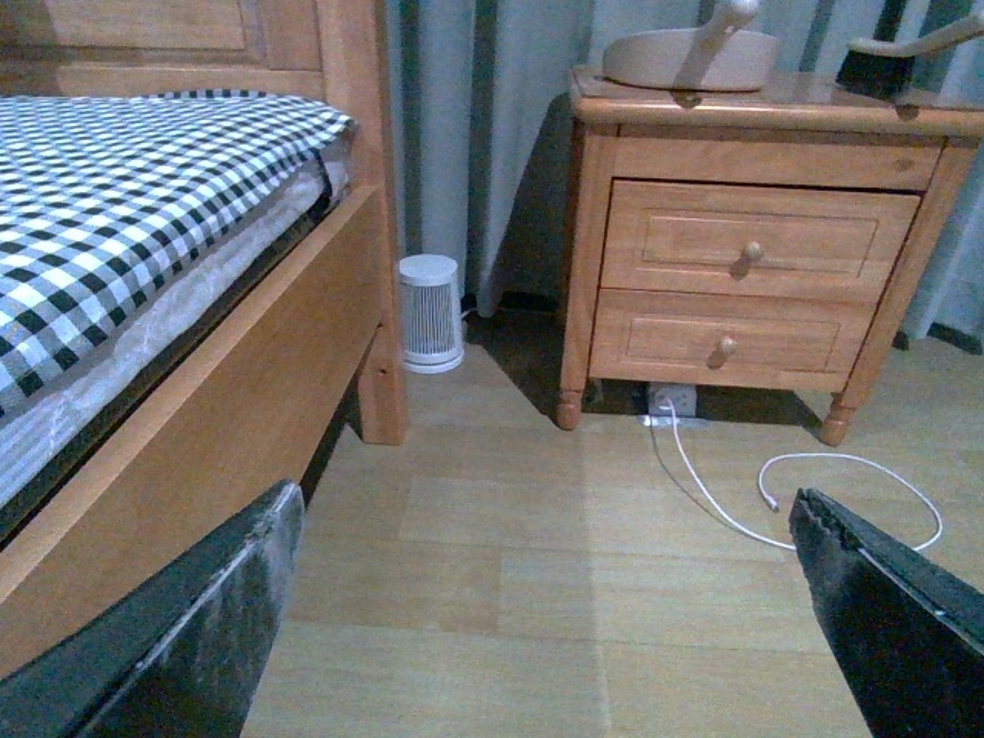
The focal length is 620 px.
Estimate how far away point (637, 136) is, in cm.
73.0
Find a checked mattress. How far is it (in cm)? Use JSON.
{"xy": [125, 202], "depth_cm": 36.4}
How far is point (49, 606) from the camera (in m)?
0.244
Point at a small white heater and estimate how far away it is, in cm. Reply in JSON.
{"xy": [432, 312], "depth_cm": 96.8}
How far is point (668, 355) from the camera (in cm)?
87.8
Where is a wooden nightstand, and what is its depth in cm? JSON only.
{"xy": [754, 262], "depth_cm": 79.7}
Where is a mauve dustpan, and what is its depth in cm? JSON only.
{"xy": [692, 57], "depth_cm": 71.0}
